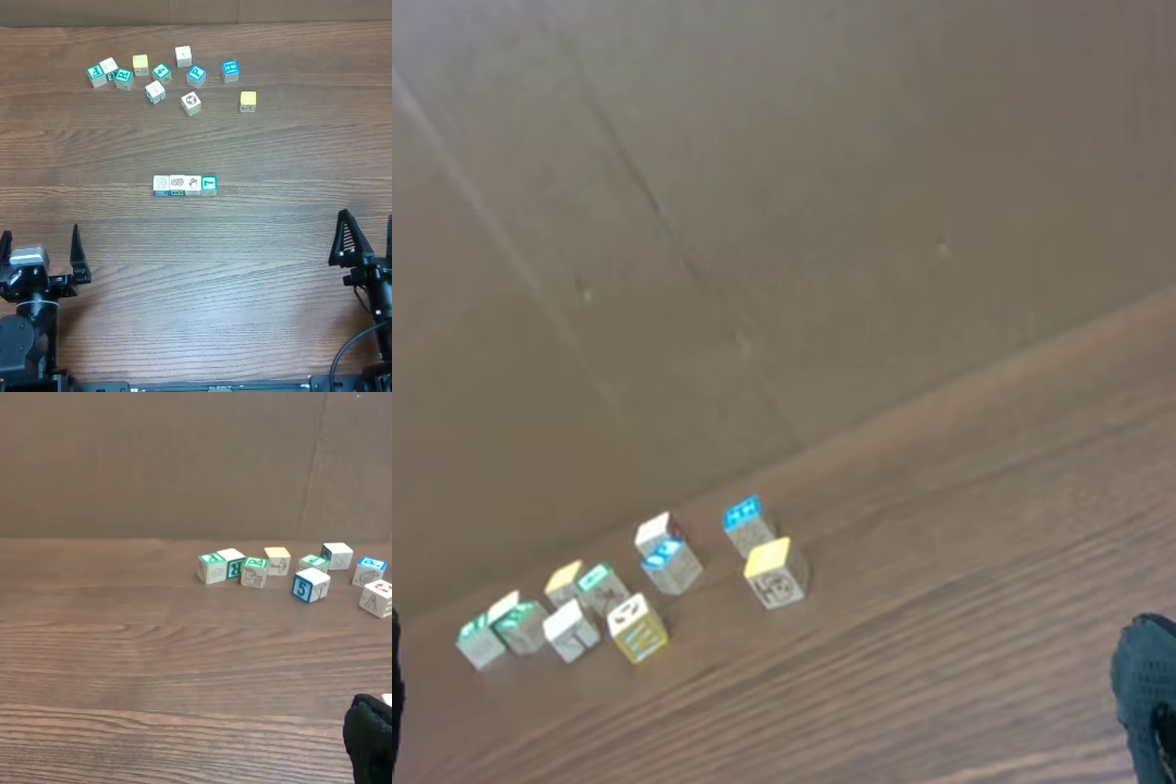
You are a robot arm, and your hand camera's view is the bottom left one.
Question: Are my fingertips within 20 in of the loose cubes at (317, 575)?
1. Yes 2. No
Answer: 1

